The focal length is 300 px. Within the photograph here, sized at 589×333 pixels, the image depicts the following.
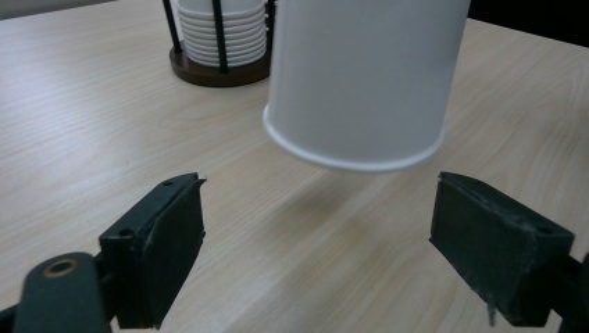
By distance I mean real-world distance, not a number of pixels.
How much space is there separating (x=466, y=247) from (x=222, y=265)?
10.6cm

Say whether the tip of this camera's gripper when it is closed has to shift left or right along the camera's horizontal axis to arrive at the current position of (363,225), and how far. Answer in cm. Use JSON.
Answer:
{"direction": "right", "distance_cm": 2.8}

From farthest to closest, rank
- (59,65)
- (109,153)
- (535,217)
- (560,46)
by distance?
(560,46) → (59,65) → (109,153) → (535,217)

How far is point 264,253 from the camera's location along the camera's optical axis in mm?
150

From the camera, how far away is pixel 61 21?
0.376 metres

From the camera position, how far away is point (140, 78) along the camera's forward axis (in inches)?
10.85

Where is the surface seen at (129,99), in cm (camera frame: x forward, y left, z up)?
(24.9, 13.7, 5.6)

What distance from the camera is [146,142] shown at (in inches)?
8.24

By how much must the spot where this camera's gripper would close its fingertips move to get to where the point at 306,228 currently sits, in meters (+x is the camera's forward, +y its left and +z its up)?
(0.048, 0.003, -0.026)

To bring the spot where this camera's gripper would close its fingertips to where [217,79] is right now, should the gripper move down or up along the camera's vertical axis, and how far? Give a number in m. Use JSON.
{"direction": "up", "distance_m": 0.083}

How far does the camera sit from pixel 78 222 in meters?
0.159

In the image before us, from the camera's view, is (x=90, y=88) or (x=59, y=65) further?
(x=59, y=65)

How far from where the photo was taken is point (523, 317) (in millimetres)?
65

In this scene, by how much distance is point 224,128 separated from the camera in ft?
0.734

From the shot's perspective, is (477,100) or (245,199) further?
(477,100)

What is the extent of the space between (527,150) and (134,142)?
28.0 centimetres

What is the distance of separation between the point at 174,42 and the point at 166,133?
114 millimetres

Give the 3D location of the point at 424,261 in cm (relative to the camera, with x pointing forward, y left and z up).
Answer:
(14.9, -6.4, -4.7)

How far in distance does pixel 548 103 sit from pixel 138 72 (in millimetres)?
373

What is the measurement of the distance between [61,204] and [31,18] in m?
0.360

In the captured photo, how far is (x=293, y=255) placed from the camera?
15.0 centimetres

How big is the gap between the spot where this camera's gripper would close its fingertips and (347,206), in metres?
0.066

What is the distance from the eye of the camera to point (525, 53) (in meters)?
0.342

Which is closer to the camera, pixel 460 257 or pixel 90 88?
pixel 460 257

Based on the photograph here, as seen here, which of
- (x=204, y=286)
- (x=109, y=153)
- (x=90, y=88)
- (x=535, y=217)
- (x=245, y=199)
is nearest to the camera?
(x=535, y=217)

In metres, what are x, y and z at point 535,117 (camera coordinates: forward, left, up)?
(0.248, -0.200, 0.041)

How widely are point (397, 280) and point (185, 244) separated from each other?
4.12 inches
